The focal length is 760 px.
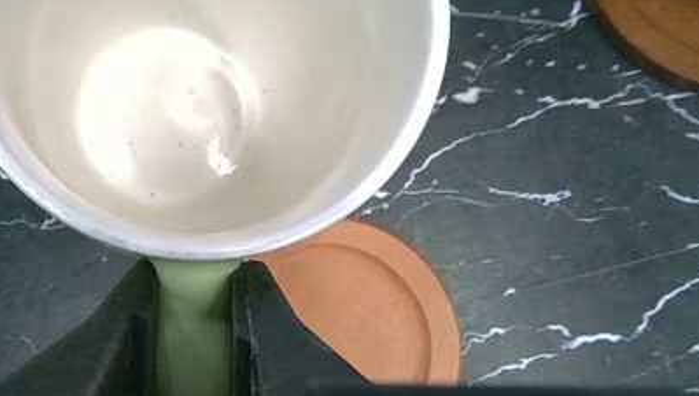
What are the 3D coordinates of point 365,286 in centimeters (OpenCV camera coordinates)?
(0.4, 3.0, 26.1)

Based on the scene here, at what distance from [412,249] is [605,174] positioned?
2.78 inches

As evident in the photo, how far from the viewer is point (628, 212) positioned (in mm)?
274

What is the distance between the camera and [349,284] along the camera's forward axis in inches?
10.29

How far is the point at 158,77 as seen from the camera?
15.7 cm

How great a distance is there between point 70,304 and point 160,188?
13.3 centimetres

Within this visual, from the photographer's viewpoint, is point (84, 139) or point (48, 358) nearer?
point (48, 358)

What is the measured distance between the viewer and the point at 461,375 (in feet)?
0.87

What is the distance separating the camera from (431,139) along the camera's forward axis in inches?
10.84

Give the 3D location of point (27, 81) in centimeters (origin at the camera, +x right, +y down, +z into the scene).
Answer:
(-5.8, -2.1, 12.9)

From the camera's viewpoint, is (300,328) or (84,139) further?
(84,139)

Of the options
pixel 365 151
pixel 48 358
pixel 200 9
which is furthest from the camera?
pixel 200 9

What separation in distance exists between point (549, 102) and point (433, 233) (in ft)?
0.20

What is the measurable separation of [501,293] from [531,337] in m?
0.02

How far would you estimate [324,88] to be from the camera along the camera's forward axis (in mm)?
151

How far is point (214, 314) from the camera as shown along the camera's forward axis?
126mm

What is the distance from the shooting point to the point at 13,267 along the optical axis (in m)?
0.27

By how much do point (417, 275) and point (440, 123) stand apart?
5.5 centimetres

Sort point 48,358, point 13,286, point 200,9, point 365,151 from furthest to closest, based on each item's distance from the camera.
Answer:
point 13,286, point 200,9, point 365,151, point 48,358

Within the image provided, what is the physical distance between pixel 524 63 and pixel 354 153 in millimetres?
162

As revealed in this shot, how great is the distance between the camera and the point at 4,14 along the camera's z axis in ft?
0.40

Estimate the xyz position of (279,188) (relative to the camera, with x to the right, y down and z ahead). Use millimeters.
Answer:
(-14, -2, 149)

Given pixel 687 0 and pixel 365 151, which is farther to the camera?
pixel 687 0
